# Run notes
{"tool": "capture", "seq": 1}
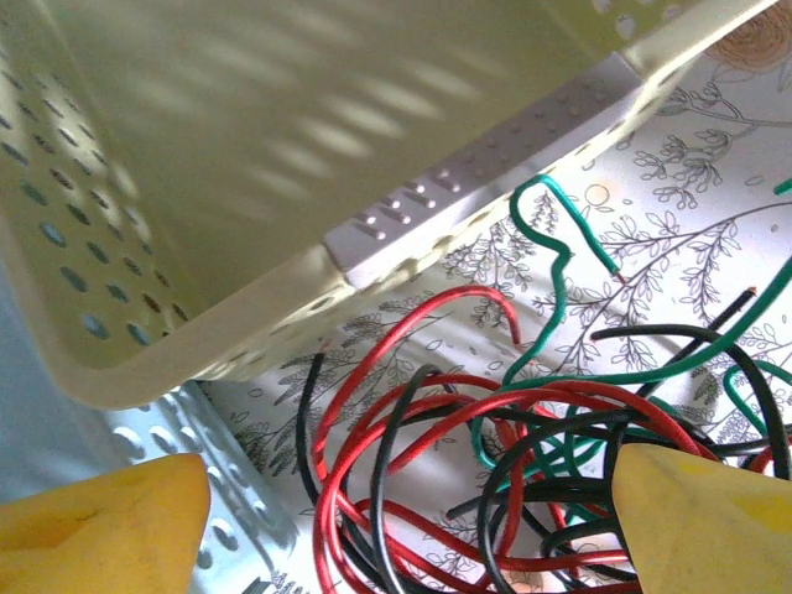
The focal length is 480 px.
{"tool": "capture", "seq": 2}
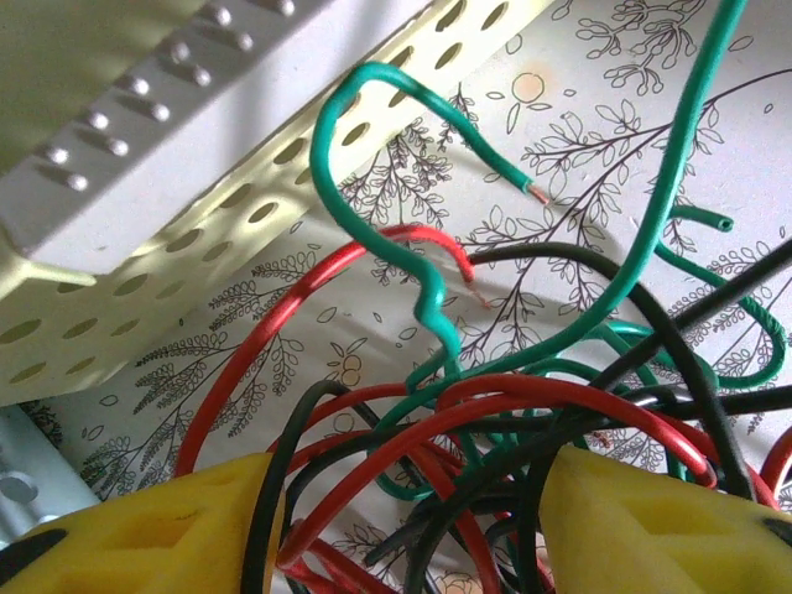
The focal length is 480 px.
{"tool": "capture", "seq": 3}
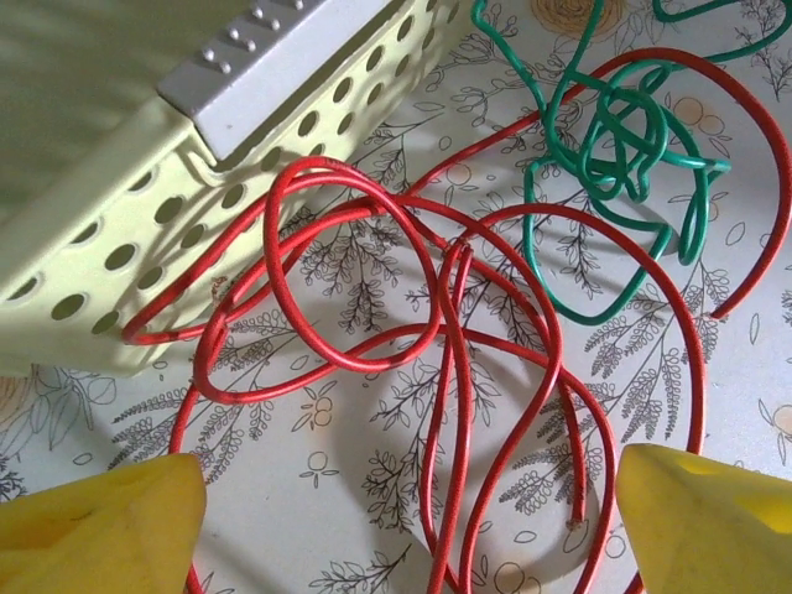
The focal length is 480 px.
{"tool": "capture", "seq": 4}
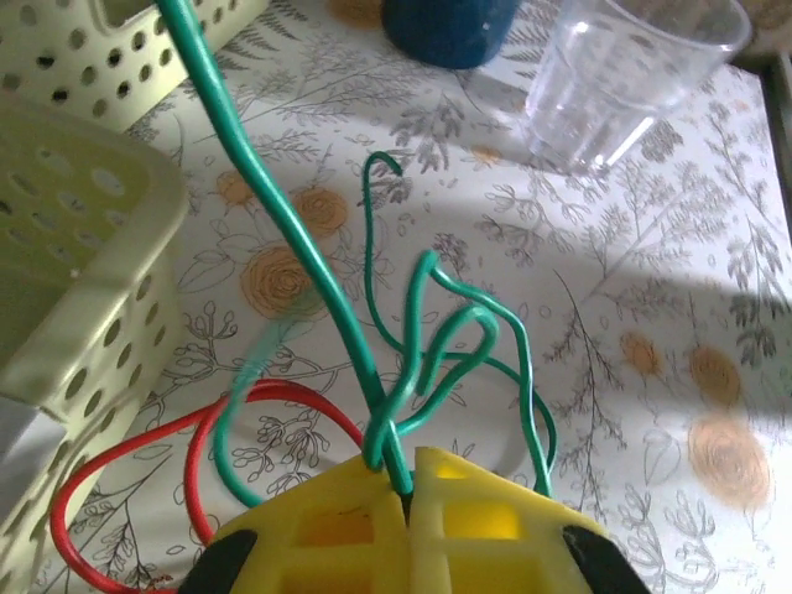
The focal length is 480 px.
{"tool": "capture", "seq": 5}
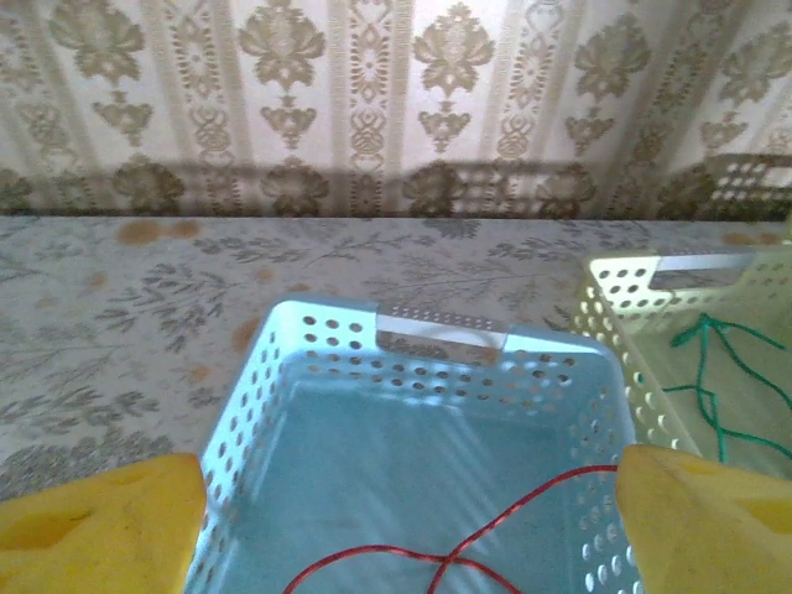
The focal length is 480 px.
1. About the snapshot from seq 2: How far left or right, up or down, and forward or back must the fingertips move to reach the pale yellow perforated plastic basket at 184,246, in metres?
0.049 left, 0.036 up, 0.030 forward
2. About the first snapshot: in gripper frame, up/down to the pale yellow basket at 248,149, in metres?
0.040 up
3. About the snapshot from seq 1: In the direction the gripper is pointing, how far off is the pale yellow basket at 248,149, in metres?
0.142
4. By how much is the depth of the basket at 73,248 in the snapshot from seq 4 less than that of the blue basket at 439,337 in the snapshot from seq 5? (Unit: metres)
0.139
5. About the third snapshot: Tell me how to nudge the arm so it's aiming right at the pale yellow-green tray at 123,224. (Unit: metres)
0.055 left, 0.044 up
